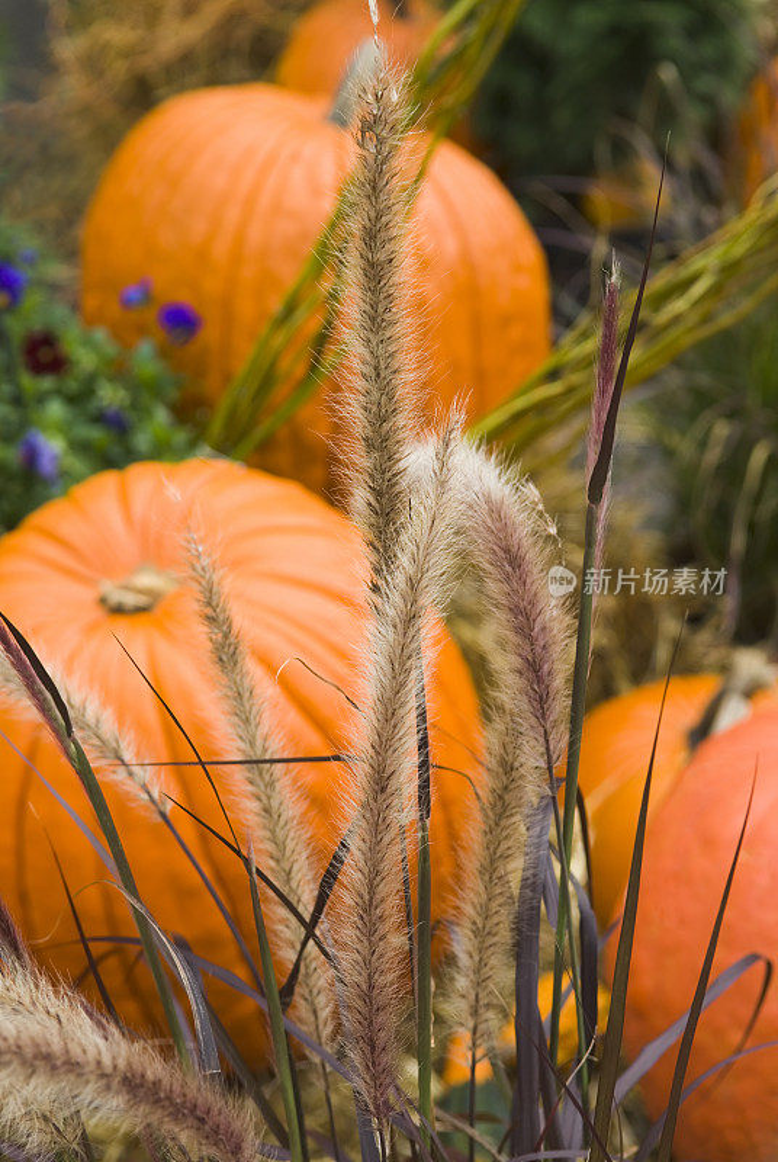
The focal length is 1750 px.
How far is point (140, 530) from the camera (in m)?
0.998
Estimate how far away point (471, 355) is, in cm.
137.6
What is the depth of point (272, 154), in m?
1.334
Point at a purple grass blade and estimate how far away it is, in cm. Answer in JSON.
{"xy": [620, 376], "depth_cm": 61.4}
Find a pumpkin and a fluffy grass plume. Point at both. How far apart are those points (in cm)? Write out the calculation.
Pumpkin: pixel (261, 228), depth: about 129.6 cm
Fluffy grass plume: pixel (391, 783), depth: about 59.0 cm
Offset across the image: about 34.3 cm
Depth offset = 129.6 - 59.0 = 70.6 cm
Distance = sqrt(offset across the image^2 + depth offset^2) = sqrt(34.3^2 + 70.6^2) = 78.5 cm
